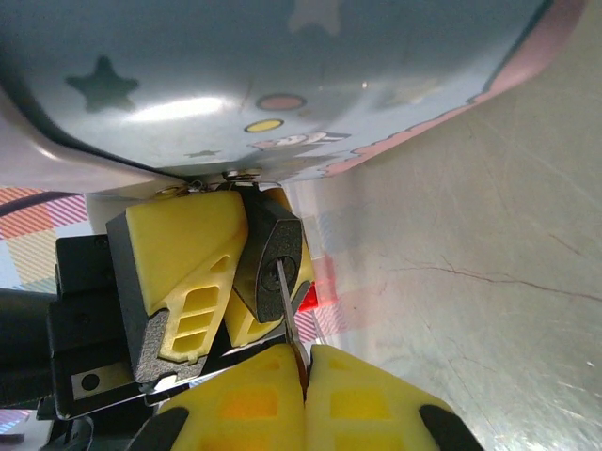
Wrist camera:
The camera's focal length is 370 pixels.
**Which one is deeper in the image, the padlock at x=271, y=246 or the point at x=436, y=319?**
The point at x=436, y=319

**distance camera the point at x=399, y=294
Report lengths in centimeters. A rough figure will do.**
17 cm

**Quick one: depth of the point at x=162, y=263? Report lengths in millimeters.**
102 mm

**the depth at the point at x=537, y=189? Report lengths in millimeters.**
69 mm

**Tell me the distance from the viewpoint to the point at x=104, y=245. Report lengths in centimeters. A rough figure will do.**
15 cm

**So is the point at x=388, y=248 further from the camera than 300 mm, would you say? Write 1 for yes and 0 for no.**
0

